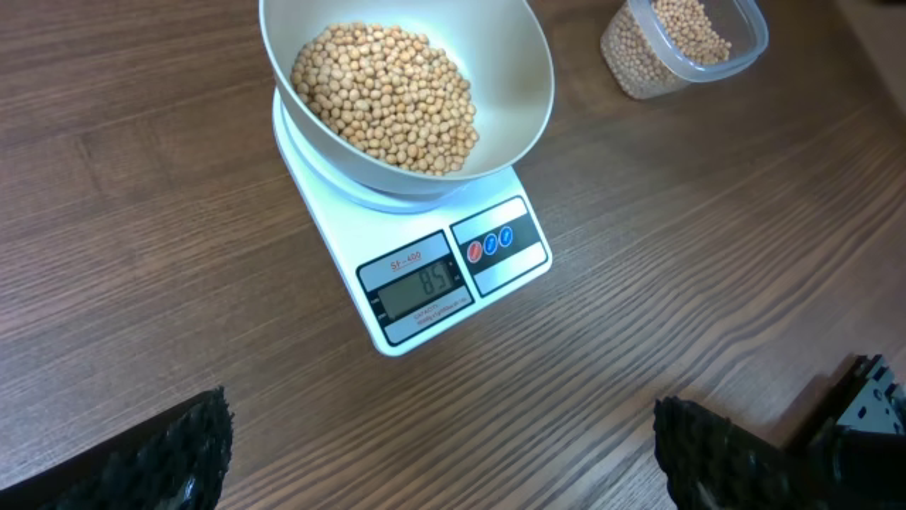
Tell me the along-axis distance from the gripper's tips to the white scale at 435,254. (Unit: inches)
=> 8.1 in
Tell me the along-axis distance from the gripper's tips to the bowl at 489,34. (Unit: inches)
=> 10.7 in
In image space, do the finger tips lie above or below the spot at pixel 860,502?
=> above
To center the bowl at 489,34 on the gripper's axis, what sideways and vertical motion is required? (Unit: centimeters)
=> right 2.4 cm; up 7.0 cm
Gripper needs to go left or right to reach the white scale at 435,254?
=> left
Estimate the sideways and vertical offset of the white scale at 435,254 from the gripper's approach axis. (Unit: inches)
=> left 0.5 in; down 2.4 in
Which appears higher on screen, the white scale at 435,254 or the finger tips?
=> the white scale at 435,254
